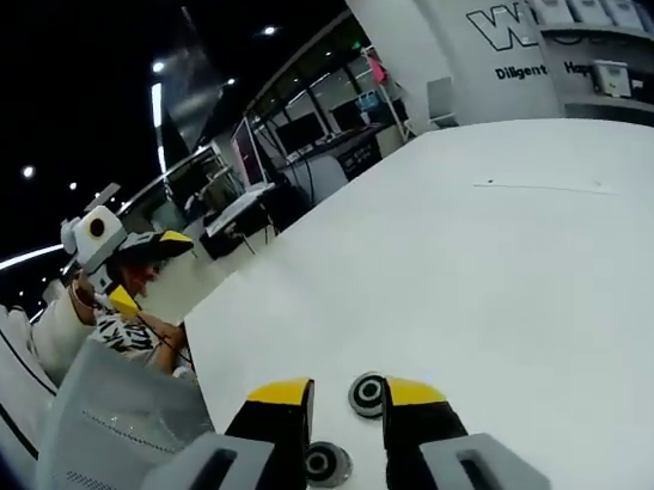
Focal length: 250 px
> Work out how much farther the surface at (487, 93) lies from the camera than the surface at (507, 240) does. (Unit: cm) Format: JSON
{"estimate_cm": 133.0}
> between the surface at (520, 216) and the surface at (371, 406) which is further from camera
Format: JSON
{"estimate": "surface at (520, 216)"}
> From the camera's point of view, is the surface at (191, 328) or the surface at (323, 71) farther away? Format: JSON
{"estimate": "surface at (323, 71)"}
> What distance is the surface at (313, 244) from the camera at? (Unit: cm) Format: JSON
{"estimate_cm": 53.2}
